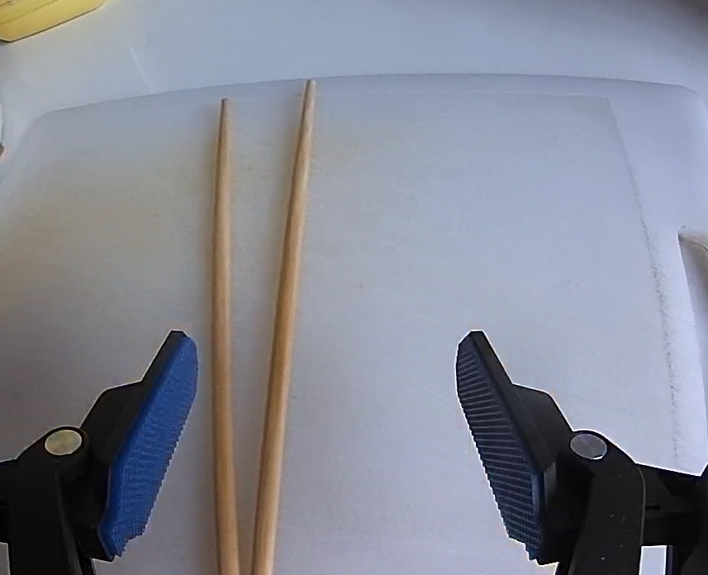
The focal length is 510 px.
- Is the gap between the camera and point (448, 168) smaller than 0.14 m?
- no
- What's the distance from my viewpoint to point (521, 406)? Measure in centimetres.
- 8.8 cm
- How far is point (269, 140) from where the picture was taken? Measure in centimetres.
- 22.5 cm
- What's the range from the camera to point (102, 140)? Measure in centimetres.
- 24.6 cm
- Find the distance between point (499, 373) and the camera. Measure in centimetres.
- 9.8 cm
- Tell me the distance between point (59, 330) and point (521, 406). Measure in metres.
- 0.194 m
